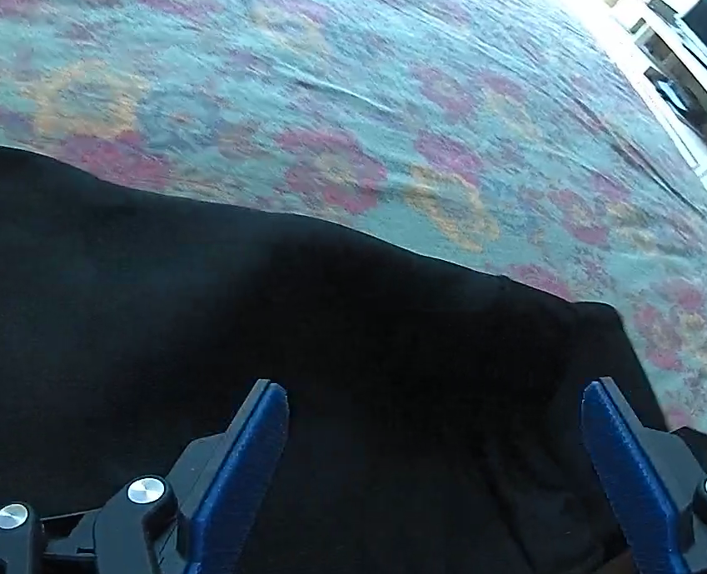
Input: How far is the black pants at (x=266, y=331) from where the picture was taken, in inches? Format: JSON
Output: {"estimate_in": 8.4}
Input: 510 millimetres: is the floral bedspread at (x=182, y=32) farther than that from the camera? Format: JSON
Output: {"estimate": false}
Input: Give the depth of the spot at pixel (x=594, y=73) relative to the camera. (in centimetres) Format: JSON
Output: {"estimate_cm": 72.6}
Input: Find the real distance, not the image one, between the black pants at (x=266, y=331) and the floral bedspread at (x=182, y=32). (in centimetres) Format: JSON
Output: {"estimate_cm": 23.8}
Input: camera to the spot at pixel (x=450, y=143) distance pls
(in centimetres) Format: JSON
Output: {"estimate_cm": 39.1}
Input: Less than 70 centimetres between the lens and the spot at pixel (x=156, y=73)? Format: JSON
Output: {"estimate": true}
